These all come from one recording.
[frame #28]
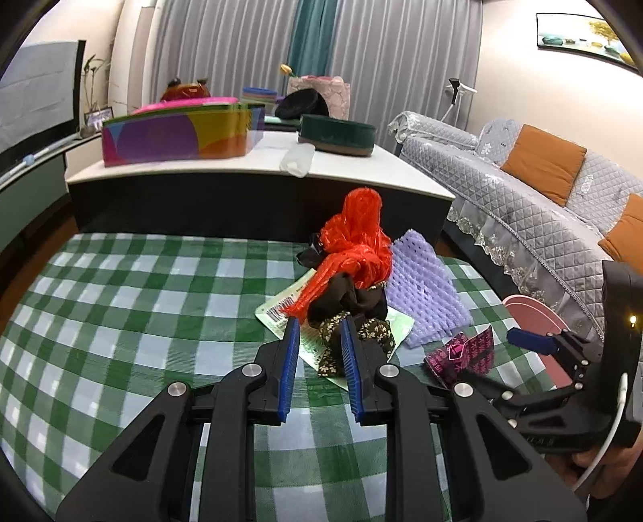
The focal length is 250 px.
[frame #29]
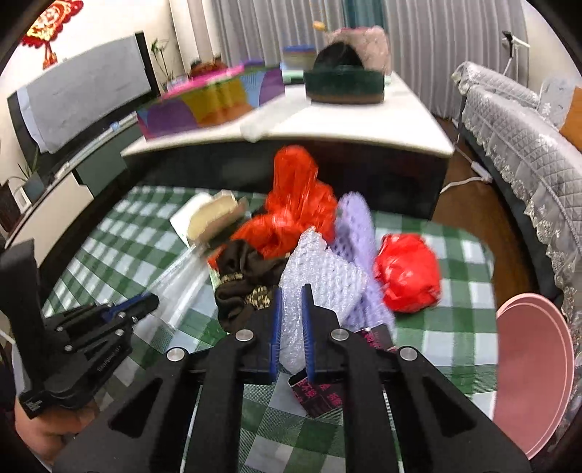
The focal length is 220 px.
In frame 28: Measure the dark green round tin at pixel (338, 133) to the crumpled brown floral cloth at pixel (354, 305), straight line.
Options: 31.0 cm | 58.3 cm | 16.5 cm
31.0 cm
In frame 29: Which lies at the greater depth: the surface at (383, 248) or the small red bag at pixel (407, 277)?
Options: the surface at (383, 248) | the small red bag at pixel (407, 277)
the surface at (383, 248)
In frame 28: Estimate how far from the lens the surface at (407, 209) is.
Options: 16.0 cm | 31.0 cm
31.0 cm
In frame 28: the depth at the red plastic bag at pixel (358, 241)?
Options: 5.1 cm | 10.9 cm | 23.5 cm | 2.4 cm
23.5 cm
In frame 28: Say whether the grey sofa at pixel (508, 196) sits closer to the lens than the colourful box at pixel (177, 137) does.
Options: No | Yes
No
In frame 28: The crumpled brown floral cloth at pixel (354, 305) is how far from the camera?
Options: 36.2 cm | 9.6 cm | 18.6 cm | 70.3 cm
18.6 cm
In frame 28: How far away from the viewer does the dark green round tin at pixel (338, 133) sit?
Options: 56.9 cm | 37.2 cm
37.2 cm
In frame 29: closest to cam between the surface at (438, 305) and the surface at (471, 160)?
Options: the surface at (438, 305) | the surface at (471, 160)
the surface at (438, 305)
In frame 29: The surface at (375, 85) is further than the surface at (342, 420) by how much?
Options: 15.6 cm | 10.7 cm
15.6 cm
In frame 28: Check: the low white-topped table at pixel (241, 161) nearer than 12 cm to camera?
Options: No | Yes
No
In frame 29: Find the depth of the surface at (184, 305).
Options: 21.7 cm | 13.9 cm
21.7 cm
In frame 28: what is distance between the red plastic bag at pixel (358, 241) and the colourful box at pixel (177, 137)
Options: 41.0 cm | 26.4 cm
26.4 cm
